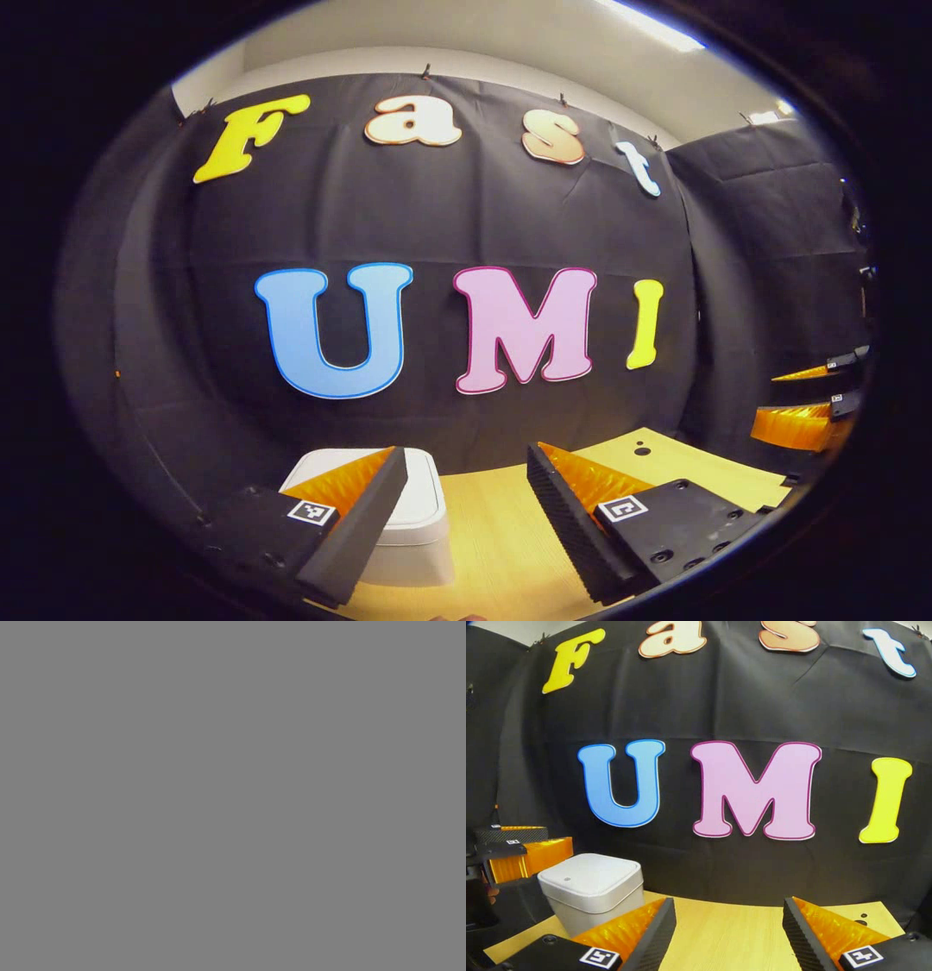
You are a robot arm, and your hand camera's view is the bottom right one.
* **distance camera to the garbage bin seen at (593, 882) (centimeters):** 39.6
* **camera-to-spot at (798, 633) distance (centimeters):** 50.1
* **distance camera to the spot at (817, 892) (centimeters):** 64.6
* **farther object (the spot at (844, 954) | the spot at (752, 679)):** spot at (752, 679)
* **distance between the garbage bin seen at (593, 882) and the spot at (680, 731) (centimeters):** 49.0
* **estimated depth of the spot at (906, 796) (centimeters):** 50.0
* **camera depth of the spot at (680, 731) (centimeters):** 63.2
